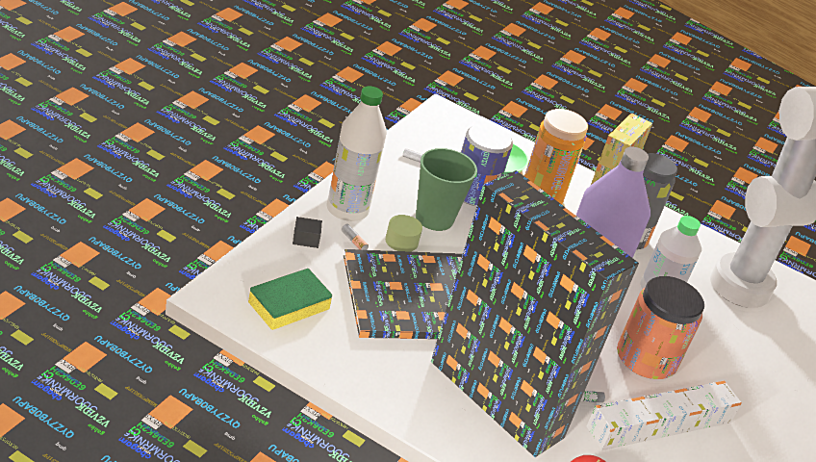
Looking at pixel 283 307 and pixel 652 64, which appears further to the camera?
pixel 652 64

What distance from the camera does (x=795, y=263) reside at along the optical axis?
3.111 m

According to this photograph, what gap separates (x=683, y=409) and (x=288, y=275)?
54.3 centimetres

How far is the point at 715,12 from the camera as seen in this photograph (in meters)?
4.113

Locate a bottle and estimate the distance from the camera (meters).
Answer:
(358,159), 1.619 meters

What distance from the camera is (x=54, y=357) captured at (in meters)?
2.334

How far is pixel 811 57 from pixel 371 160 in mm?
2765

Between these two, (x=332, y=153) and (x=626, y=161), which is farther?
(x=332, y=153)

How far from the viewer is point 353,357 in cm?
147.2

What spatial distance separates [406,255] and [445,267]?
0.057 metres

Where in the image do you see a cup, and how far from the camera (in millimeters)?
(442, 193), 1657 millimeters

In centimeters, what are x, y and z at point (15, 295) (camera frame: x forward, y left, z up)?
(244.8, 83.9, -13.7)

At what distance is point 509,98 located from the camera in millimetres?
3487

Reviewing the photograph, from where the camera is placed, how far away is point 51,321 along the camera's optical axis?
240.8cm

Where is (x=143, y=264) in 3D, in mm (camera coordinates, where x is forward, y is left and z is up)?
(2600, 601, -75)

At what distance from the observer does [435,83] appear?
11.388 feet

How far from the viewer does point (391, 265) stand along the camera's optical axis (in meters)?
1.610

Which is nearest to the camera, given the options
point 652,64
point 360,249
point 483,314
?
point 483,314

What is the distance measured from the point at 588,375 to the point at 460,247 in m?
0.389
